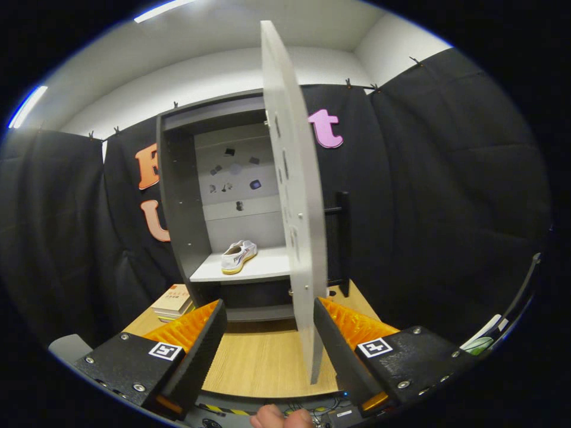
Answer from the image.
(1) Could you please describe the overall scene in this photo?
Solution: A gripper with two dark jaws and orange inner pads faces an open grey cabinet on a light wooden surface, with a shoe on the cabinet's shelf. Black curtains hang behind it, decorated with colourful letters, and some books are stacked to the left. Part of a person's hand shows at the bottom edge.
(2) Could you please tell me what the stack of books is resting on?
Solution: The books are resting on the light wooden surface, to the left of the cabinet.
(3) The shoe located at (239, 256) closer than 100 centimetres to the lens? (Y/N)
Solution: Y
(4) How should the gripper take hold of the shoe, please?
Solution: Grasp it gently by the sides or the rim of its opening, keeping clear of the open cabinet door.
